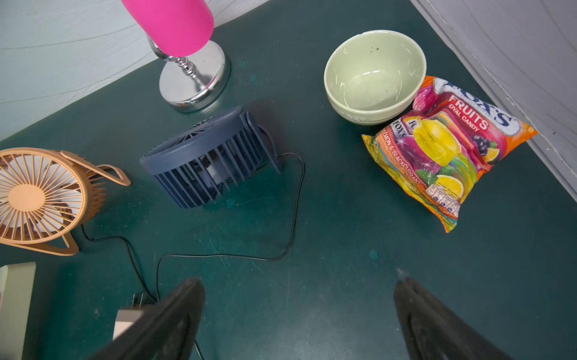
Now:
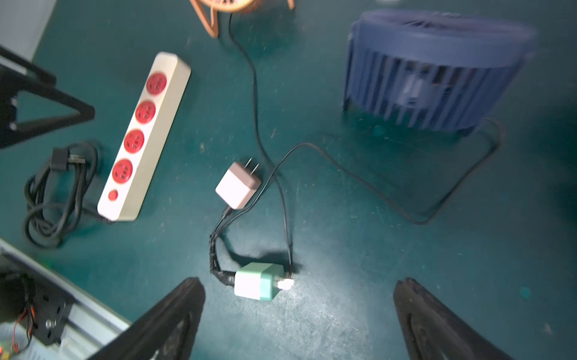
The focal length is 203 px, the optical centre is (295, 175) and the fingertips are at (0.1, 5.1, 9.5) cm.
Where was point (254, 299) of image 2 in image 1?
out of view
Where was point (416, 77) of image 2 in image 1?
[204, 166]
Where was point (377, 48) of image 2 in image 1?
[164, 170]
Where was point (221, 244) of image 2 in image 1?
out of view
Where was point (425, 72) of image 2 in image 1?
[207, 159]
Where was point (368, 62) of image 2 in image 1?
[168, 180]
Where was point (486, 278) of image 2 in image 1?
[347, 263]
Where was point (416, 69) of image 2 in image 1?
[198, 163]
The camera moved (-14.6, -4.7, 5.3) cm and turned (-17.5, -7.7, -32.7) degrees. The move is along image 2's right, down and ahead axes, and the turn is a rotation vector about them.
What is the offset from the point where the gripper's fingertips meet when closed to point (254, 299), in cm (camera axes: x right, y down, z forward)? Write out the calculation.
Same point in image 1: out of view, so can't triangulate
Estimated depth ~ 26.0 cm
Right of the camera ~ -5.3 cm
Down from the camera ~ 14.9 cm
From the fingertips = (right, down, depth) - fingertips = (-5.3, 14.9, 26.0) - (0.1, 5.1, 9.5) = (-5.4, 9.8, 16.5) cm
Between the fingers? no
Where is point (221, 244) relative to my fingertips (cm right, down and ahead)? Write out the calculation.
Same point in image 1: out of view, so can't triangulate
Estimated depth ~ 28.3 cm
Right of the camera ~ -10.3 cm
Down from the camera ~ 8.9 cm
From the fingertips = (right, down, depth) - fingertips = (-10.3, 8.9, 28.3) - (0.1, 5.1, 9.5) = (-10.4, 3.8, 18.8) cm
Between the fingers? no
